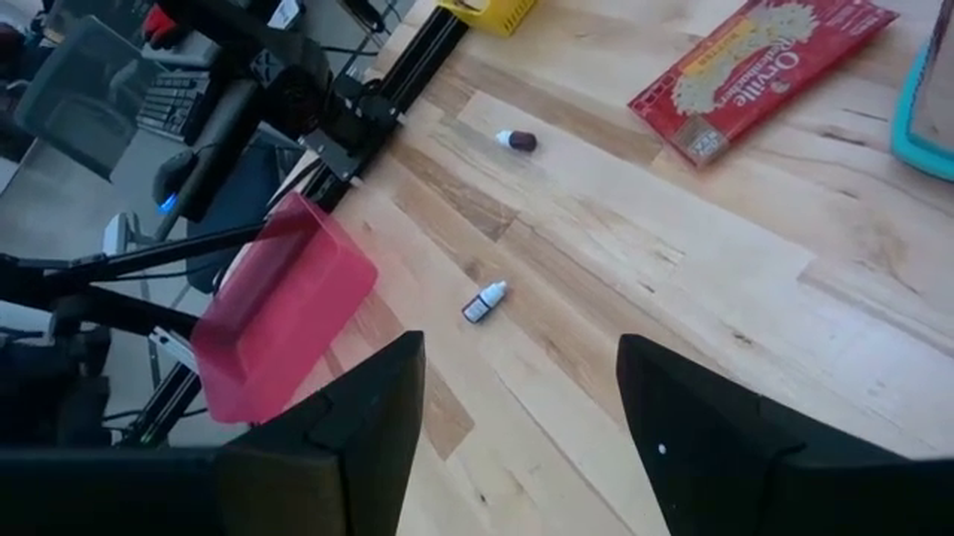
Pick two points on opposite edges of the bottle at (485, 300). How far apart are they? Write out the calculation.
Physical size ≈ 5.0 cm
Endpoints: (467, 319), (505, 281)
Size in the image = √((505 - 467)² + (319 - 281)²) = 54 px
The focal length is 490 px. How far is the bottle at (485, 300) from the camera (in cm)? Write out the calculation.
Distance from the camera = focal length × physical size / size in the image = 490 × 5.0 / 54 = 45.4 cm
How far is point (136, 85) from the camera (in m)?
1.642
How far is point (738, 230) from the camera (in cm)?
35.5
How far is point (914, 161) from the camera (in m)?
0.291
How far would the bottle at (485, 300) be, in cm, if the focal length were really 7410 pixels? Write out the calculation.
Distance from the camera = focal length × physical size / size in the image = 7410 × 5.0 / 54 = 686.1 cm
